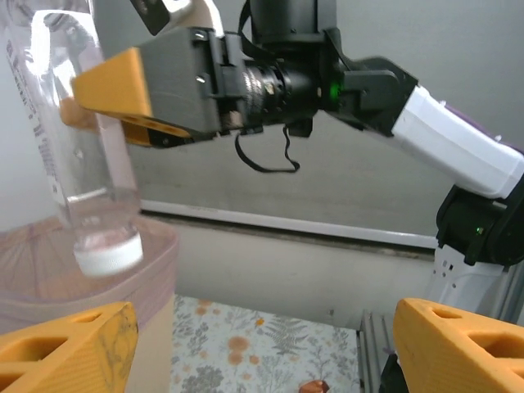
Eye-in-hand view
Query: If the photo were rotated 180 degrees, which side would the white label at (44, 142) end up on, right or left?
Result: Right.
Query: Which way, left or right, should a helper shove the white label at (44, 142), as seen by the camera, so the gap between it and the gripper shrinks?
Result: Right.
